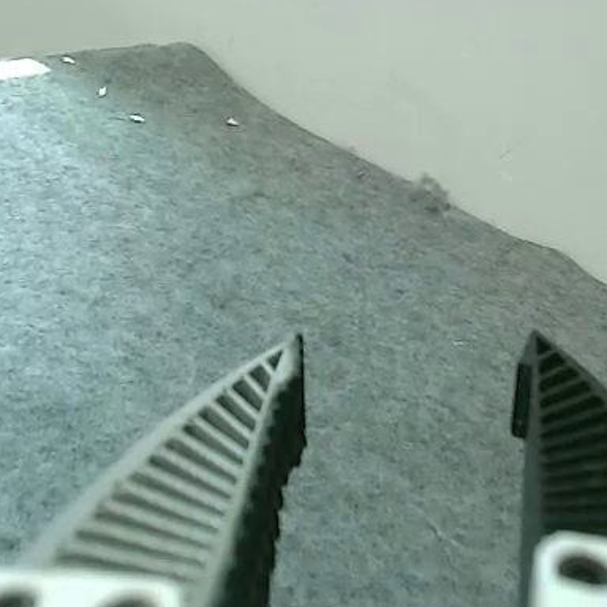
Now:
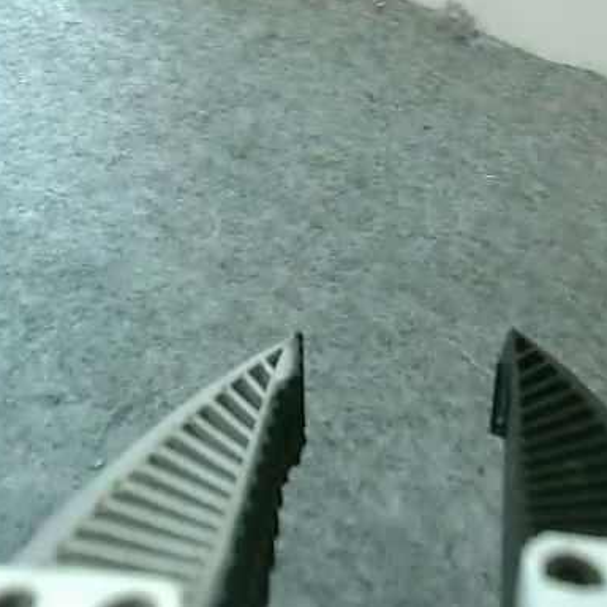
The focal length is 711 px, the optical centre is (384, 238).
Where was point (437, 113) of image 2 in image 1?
[410, 277]
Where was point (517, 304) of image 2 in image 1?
[483, 474]
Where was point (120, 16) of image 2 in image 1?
[116, 164]
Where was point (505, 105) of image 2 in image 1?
[473, 275]
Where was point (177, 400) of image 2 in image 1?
hidden
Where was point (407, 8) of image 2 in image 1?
[385, 179]
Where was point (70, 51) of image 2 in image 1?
[65, 193]
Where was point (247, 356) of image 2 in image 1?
hidden
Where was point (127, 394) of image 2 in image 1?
hidden
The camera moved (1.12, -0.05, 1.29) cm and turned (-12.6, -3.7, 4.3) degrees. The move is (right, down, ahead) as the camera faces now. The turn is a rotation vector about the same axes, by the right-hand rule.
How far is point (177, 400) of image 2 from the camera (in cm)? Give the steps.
Same point in image 1: hidden, so can't triangulate
Estimated depth: about 23.7 cm
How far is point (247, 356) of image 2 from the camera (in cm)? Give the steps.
Same point in image 1: hidden, so can't triangulate
Estimated depth: about 25.4 cm
